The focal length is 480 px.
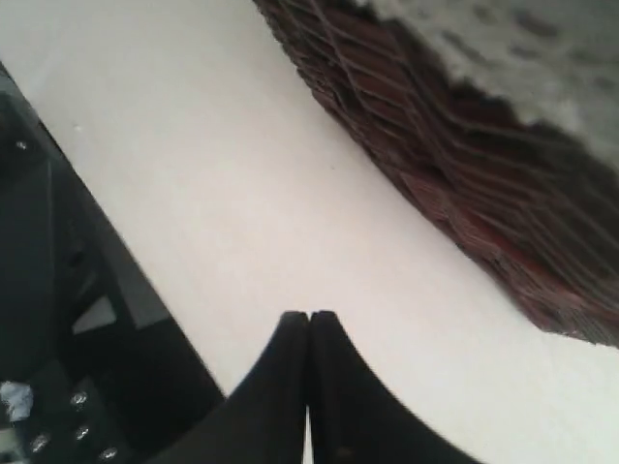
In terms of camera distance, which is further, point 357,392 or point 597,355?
point 597,355

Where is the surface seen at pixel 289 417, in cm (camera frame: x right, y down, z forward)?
(-0.3, 2.8, 7.4)

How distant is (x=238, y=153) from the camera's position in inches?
16.83

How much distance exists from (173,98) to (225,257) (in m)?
0.171

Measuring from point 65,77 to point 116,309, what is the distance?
0.263m

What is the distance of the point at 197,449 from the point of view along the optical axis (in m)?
0.064

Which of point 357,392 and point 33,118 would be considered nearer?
point 357,392

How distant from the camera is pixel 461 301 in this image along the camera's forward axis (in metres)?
0.345

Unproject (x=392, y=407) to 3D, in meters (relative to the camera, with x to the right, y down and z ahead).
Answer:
(0.013, 0.028, 0.077)

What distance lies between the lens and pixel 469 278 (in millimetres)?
347

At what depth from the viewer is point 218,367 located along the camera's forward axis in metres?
0.390

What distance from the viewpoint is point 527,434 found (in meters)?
0.317

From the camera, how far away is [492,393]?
1.076 feet

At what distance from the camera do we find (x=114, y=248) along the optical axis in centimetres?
44.0

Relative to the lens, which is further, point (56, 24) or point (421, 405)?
point (56, 24)

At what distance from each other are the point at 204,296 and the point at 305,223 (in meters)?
0.106

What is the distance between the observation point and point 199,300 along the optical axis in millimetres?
407

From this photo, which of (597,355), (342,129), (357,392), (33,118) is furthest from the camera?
(33,118)

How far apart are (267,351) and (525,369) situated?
28.4 centimetres

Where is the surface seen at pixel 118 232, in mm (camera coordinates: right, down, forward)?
(-177, 0, 445)

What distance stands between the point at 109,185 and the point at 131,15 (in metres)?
0.187

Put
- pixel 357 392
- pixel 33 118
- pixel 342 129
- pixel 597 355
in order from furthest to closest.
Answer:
1. pixel 33 118
2. pixel 342 129
3. pixel 597 355
4. pixel 357 392

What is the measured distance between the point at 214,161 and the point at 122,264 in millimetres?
125
